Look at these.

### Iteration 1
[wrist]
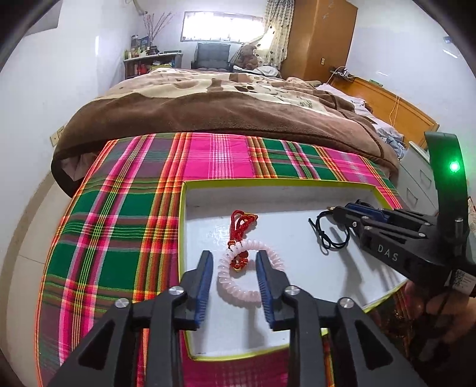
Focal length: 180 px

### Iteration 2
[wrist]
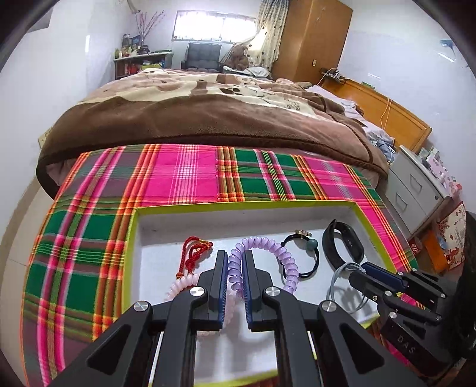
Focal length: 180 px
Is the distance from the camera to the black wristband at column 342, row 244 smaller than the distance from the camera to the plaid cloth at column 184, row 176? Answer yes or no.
Yes.
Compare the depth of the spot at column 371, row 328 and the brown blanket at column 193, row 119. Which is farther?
The brown blanket at column 193, row 119.
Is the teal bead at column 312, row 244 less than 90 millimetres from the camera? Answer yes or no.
No.
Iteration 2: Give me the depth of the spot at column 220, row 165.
273 millimetres.
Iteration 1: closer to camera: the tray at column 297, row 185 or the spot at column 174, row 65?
The tray at column 297, row 185.
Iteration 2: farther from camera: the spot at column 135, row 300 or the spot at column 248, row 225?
The spot at column 248, row 225.
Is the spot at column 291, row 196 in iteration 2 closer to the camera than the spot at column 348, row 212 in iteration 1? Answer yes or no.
No.
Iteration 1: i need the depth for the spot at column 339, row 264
164 millimetres.
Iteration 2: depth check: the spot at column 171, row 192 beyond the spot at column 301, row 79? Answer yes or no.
No.
